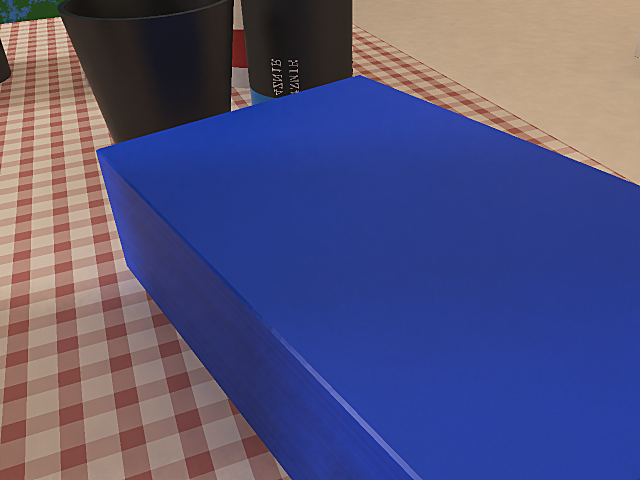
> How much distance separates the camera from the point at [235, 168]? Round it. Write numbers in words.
eight inches
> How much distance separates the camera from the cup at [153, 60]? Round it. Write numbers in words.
eleven inches
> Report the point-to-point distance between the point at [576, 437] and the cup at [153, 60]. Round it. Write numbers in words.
nine inches
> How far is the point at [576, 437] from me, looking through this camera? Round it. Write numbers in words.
four inches
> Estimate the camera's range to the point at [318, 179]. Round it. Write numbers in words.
eight inches
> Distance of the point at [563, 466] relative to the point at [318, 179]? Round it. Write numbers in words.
five inches
